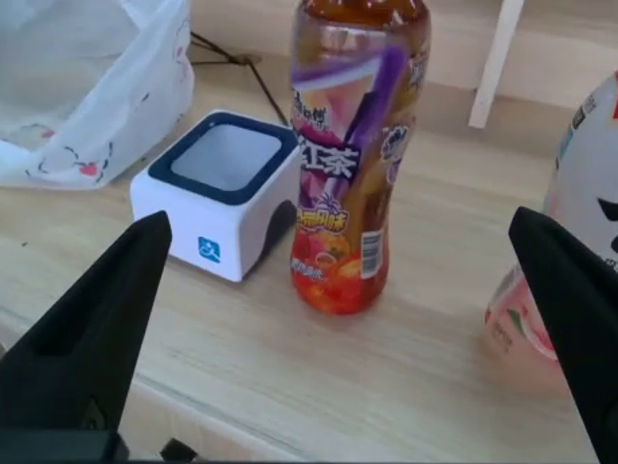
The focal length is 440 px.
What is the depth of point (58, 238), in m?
0.355
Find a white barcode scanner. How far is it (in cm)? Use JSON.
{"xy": [219, 198], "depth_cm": 29.9}
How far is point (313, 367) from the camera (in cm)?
27.6
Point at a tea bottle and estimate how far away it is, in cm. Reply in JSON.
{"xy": [352, 148], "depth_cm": 20.6}
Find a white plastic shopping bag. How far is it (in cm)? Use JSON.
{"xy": [31, 81], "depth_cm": 57.1}
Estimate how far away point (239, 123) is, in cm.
35.8
